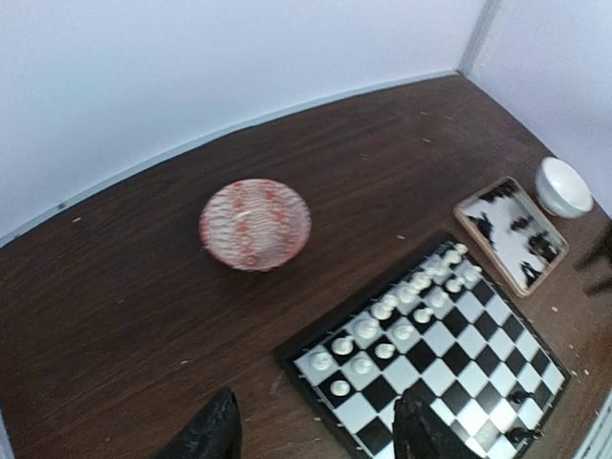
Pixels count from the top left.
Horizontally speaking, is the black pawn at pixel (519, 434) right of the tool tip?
yes
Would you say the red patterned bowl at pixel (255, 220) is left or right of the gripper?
left
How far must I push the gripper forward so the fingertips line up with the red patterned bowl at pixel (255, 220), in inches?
12.0 inches
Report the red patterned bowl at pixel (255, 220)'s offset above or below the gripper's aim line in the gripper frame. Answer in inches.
2.2 inches down
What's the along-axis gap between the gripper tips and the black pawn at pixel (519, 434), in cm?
9.2 centimeters
